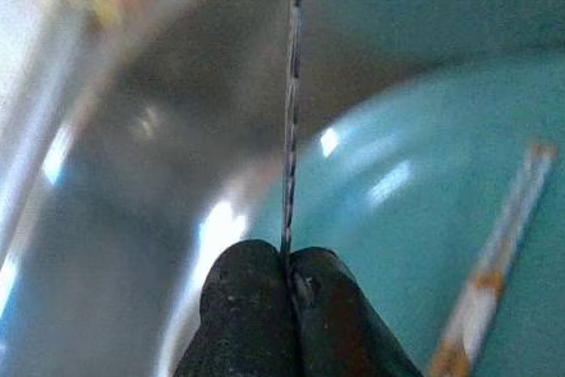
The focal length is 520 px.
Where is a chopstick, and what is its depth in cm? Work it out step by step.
Pixel: (488, 283)
Opposite edges: (468, 276), (502, 290)
Span in the image = sqrt((502 - 468)**2 + (290 - 276)**2) = 37 px
True span ~ 1.4 cm
Distance = focal length * true span / span in the image = 520 * 1.4 / 37 = 19.7 cm
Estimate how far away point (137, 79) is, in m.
0.35
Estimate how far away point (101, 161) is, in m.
0.37
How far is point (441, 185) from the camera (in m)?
0.24
